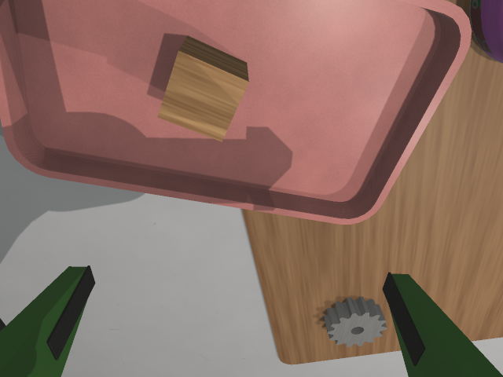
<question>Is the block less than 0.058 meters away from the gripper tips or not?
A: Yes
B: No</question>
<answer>B</answer>
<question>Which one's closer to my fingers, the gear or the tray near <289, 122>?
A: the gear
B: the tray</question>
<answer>B</answer>
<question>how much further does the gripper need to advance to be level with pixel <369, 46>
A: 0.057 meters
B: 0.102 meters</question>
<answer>B</answer>
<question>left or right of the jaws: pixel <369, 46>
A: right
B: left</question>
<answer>A</answer>
